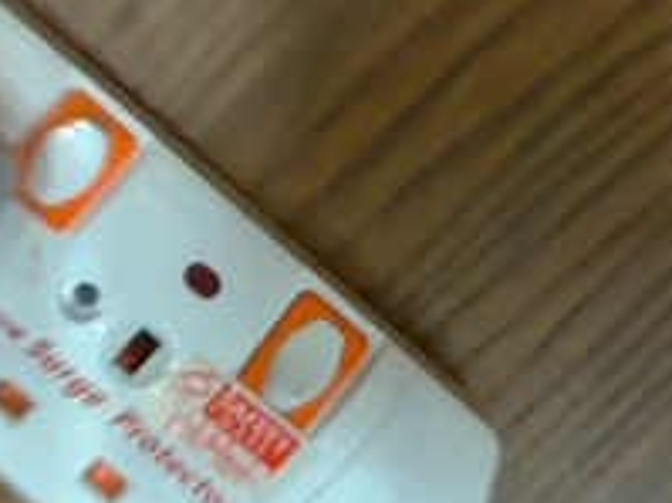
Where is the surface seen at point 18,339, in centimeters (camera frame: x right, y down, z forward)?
(-5.6, 1.6, 18.8)

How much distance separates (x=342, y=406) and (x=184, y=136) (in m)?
0.058

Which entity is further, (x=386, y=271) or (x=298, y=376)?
(x=386, y=271)

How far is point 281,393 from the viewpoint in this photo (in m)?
0.194

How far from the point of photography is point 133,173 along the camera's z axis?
7.36 inches

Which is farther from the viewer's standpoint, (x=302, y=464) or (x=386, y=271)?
(x=386, y=271)

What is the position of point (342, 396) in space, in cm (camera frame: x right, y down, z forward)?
(0.0, 2.5, 19.7)

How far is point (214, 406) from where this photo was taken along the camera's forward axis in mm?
193

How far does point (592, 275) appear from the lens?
0.221 m

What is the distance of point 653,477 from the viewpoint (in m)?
0.231

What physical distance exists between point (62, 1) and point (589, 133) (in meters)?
0.102

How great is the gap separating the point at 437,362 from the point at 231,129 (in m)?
0.061

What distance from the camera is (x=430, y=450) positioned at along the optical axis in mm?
201

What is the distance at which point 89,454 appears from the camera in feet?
0.635

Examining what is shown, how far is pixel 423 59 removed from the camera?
209mm

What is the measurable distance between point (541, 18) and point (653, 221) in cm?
4.4

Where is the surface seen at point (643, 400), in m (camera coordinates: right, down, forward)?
(0.058, 0.028, 0.228)

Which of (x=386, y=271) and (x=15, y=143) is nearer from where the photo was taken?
(x=15, y=143)

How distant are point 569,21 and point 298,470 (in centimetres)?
9.6

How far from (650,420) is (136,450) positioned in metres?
0.101

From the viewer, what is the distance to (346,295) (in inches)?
8.57
